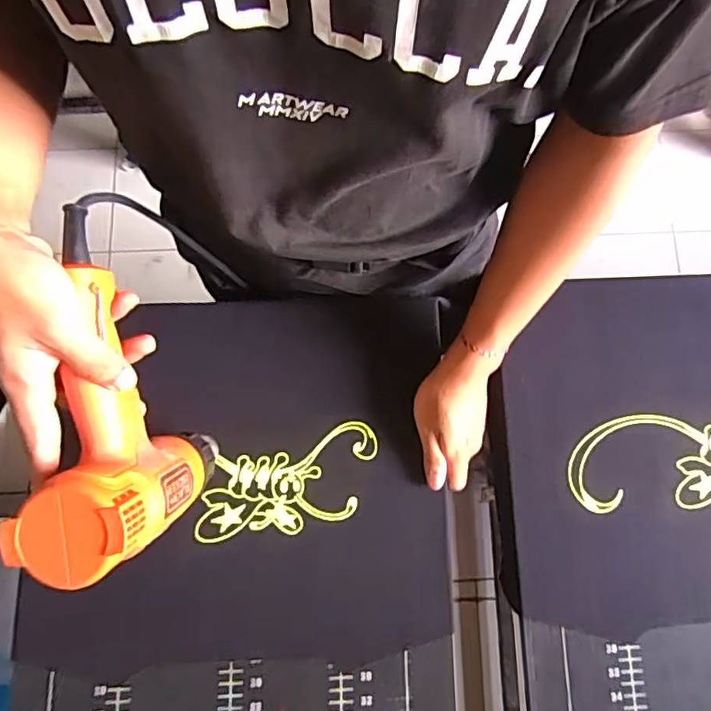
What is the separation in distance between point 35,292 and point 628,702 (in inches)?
22.74

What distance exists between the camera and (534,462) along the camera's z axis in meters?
0.533

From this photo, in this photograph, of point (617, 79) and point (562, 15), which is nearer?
point (562, 15)

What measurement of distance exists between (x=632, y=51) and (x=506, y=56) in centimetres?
9.4

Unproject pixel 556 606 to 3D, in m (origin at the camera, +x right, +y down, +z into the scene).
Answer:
(0.191, 0.236, 0.509)

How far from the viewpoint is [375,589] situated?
0.523 metres

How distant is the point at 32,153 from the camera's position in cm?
36.1

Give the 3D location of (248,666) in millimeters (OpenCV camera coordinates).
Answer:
(-95, 283, 520)

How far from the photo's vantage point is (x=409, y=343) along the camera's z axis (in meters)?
0.567

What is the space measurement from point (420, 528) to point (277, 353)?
0.226m

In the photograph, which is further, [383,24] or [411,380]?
[411,380]

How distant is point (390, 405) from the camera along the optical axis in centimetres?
55.4

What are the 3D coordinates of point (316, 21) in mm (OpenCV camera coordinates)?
(-17, -151, 248)

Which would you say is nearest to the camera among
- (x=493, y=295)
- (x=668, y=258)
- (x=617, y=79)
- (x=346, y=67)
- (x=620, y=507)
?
(x=346, y=67)

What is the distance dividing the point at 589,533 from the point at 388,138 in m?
0.417

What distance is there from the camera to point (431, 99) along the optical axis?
271 mm

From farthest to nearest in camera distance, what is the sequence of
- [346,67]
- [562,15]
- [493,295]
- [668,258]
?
[668,258]
[493,295]
[346,67]
[562,15]

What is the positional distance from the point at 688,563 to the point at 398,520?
0.284 metres

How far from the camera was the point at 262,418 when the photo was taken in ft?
1.861

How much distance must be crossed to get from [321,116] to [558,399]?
1.259 feet

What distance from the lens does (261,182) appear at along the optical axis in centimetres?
36.5

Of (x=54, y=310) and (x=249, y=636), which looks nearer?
(x=54, y=310)

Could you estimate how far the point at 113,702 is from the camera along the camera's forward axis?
526mm
